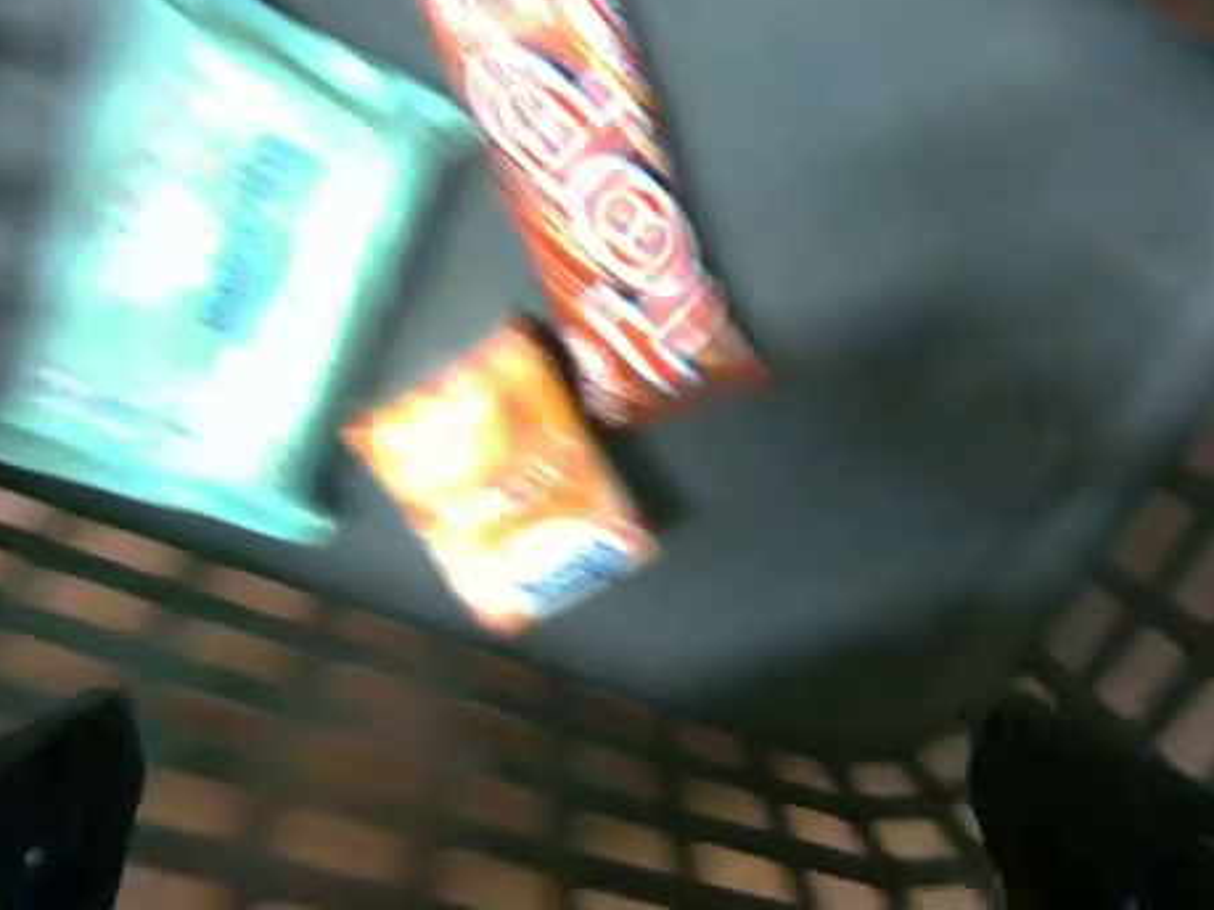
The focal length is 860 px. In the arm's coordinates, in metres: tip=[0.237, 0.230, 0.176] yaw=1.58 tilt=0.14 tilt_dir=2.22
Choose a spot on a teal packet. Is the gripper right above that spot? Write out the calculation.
Teal packet: pixel (199, 249)
Where the gripper would land: (483, 368)
Error right in the picture ≈ -0.070 m
Error up in the picture ≈ 0.032 m
Picture right, in the arm's axes = (cos(yaw), sin(yaw)) = (cos(1.58), sin(1.58)) = (-0.009, 1.000)
Picture up, in the arm's axes = (-sin(yaw), cos(yaw)) = (-1.000, -0.009)
Move = error right * picture right + error up * picture up = -0.070 * (-0.009, 1.000) + 0.032 * (-1.000, -0.009) = (-0.031, -0.070) m
New position = tip + move = (0.237, 0.230) + (-0.031, -0.070) = (0.206, 0.160) m
Length of the move = sqrt((-0.031)^2 + (-0.070)^2) = 0.077 m
Lined up (within 0.02 m)? 0.077 >= 0.02, so no
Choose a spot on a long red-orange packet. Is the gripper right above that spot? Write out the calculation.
Long red-orange packet: pixel (583, 173)
Where the gripper would land: (483, 368)
Error right in the picture ≈ 0.025 m
Error up in the picture ≈ 0.049 m
Picture right, in the arm's axes = (cos(yaw), sin(yaw)) = (cos(1.58), sin(1.58)) = (-0.009, 1.000)
Picture up, in the arm's axes = (-sin(yaw), cos(yaw)) = (-1.000, -0.009)
Move = error right * picture right + error up * picture up = 0.025 * (-0.009, 1.000) + 0.049 * (-1.000, -0.009) = (-0.049, 0.025) m
New position = tip + move = (0.237, 0.230) + (-0.049, 0.025) = (0.188, 0.255) m
Length of the move = sqrt((-0.049)^2 + 0.025^2) = 0.055 m
Lined up (within 0.02 m)? 0.055 >= 0.02, so no
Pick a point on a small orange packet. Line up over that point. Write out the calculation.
Small orange packet: pixel (498, 474)
Where the gripper would land: (483, 368)
Error right in the picture ≈ 0.003 m
Error up in the picture ≈ -0.027 m
Picture right, in the arm's axes = (cos(yaw), sin(yaw)) = (cos(1.58), sin(1.58)) = (-0.009, 1.000)
Picture up, in the arm's axes = (-sin(yaw), cos(yaw)) = (-1.000, -0.009)
Move = error right * picture right + error up * picture up = 0.003 * (-0.009, 1.000) + (-0.027) * (-1.000, -0.009) = (0.027, 0.003) m
New position = tip + move = (0.237, 0.230) + (0.027, 0.003) = (0.264, 0.233) m
Length of the move = sqrt(0.027^2 + 0.003^2) = 0.027 m
Lined up to begin with (within 0.02 m)? 0.027 >= 0.02, so no
